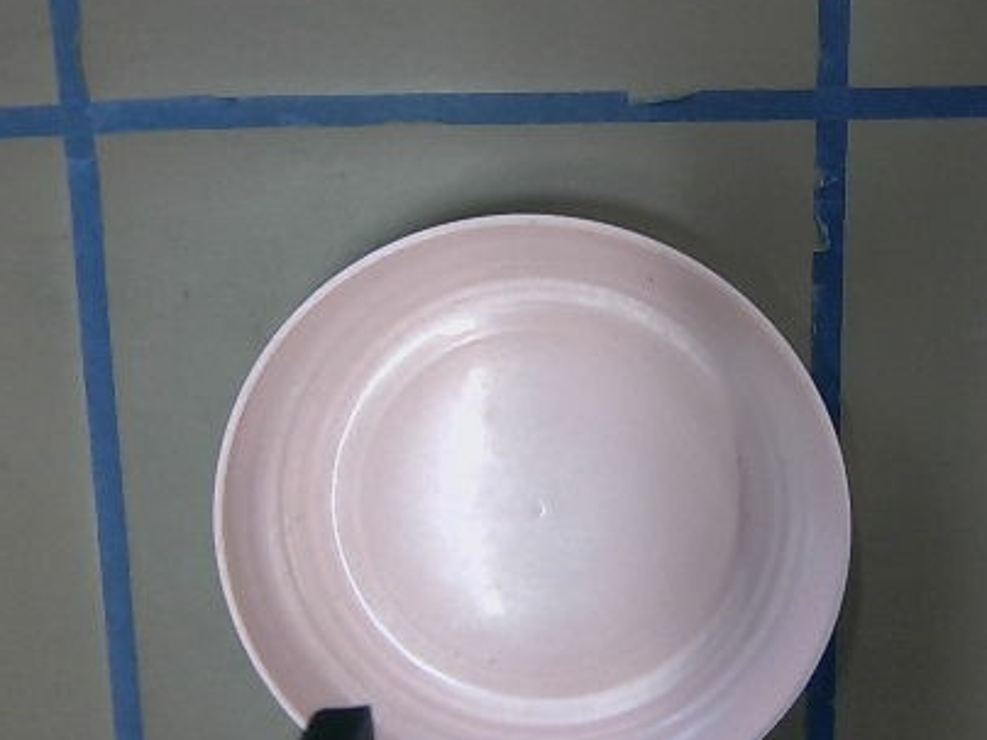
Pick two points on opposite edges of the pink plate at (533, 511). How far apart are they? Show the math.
Real size ~ 20.2 cm
Edge pixels: (281, 328), (785, 706)
Size in pixels = sqrt((785 - 281)**2 + (706 - 328)**2) = 630 px
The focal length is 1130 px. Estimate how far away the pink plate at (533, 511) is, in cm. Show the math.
Distance = focal length * real size / size in pixels = 1130 * 20.2 / 630 = 36.2 cm
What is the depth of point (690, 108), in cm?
36.1
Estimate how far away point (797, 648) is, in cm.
37.0
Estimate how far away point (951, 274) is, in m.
0.37
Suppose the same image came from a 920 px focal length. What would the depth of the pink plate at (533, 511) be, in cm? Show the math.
Distance = focal length * real size / size in pixels = 920 * 20.2 / 630 = 29.5 cm
